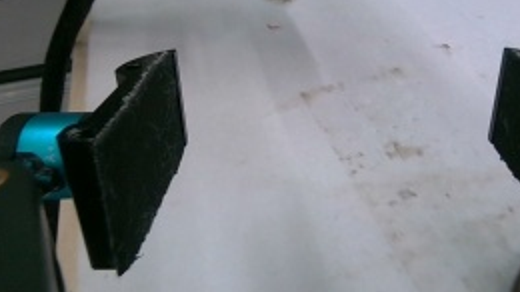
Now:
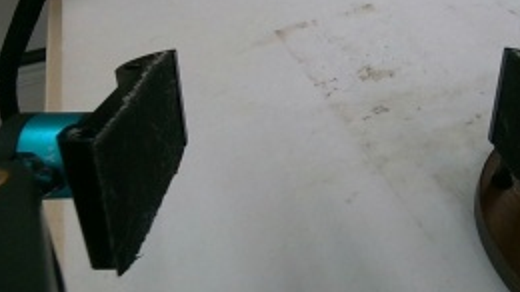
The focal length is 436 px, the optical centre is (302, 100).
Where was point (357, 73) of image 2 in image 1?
[383, 148]
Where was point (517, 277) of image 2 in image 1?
out of view
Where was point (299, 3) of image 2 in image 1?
[325, 61]
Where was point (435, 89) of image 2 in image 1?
[465, 172]
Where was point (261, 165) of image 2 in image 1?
[281, 251]
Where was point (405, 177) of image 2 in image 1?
[432, 277]
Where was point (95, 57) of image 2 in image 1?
hidden
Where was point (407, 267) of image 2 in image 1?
out of view
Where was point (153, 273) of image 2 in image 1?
out of view
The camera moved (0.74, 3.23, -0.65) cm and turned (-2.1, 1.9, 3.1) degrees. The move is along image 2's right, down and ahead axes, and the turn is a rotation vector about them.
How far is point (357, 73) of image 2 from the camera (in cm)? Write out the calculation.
In image 1: (383, 148)
Lens distortion: small
Corrected for the turn = (383, 148) rotated by (2.1, -1.9, -3.1) degrees = (370, 128)
Parallax in y = 128 - 73 = 55 px
Pixels from centre = 128 - 100 = 28 px
Depth = (focal length * move down - pixels from centre * move ahead) / parallax = (436 * 3.23 - 28 * (-0.65)) / 55 = (1408.28 - (-18.2)) / 55 = 1426.48 / 55 = 25.9 cm
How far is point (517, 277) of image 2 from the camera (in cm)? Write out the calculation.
In image 1: out of view, so can't triangulate
Depth: about 15.4 cm
